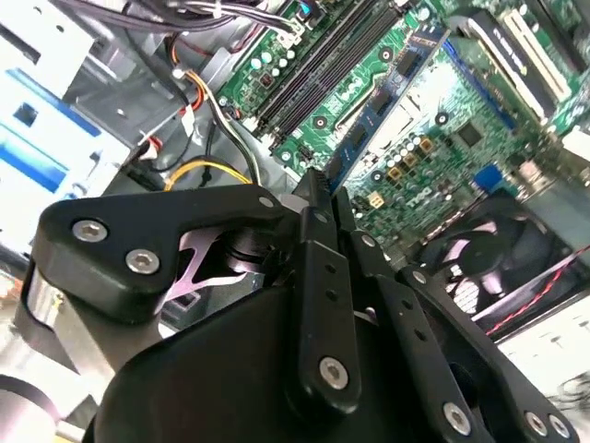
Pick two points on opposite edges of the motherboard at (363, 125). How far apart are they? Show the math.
Actual size ≈ 28.9 cm
Edges: (245, 125), (575, 125)
Size in pixels = 575 - 245 = 330 px
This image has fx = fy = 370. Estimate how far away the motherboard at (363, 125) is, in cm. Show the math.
Distance from the camera = focal length * actual size / size in pixels = 370 * 28.9 / 330 = 32.4 cm
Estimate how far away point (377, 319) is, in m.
0.095
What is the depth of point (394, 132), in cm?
31.6
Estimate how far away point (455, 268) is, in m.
0.285
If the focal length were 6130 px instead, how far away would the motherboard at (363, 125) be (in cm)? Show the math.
Distance from the camera = focal length * actual size / size in pixels = 6130 * 28.9 / 330 = 536.8 cm
